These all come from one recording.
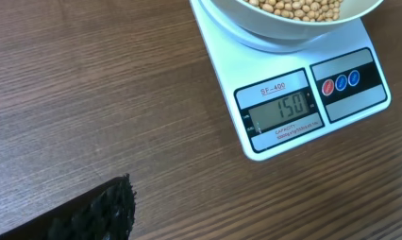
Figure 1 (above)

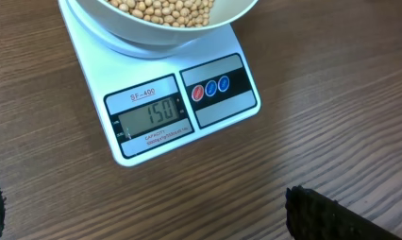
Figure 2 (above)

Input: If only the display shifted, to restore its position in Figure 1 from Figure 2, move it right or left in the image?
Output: Right
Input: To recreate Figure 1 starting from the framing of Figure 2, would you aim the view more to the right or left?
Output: Left
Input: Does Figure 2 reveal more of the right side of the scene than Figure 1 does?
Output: Yes
